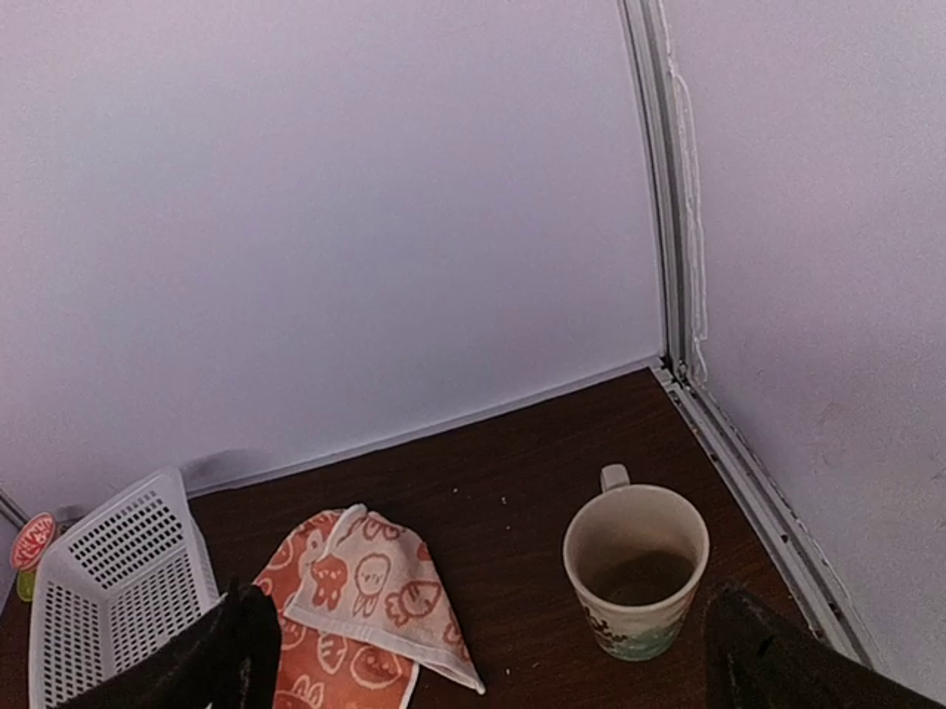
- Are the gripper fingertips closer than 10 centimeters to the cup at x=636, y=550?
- nope
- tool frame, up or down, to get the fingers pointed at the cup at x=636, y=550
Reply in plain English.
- Shift down.
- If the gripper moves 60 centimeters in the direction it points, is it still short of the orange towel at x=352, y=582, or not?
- nope
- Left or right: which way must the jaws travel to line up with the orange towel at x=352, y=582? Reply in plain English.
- Should be left.
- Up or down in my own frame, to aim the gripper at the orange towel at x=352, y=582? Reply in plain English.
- The gripper should go down.
